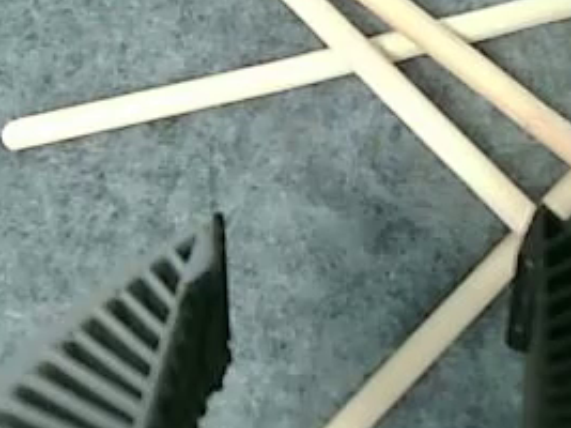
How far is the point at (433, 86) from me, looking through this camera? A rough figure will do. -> 162mm
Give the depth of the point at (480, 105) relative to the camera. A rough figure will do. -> 161mm
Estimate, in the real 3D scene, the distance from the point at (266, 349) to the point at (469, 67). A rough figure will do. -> 57mm
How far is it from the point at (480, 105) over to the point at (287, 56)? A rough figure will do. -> 34mm
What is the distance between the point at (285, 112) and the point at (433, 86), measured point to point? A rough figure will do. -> 26mm
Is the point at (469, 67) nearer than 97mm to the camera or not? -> no
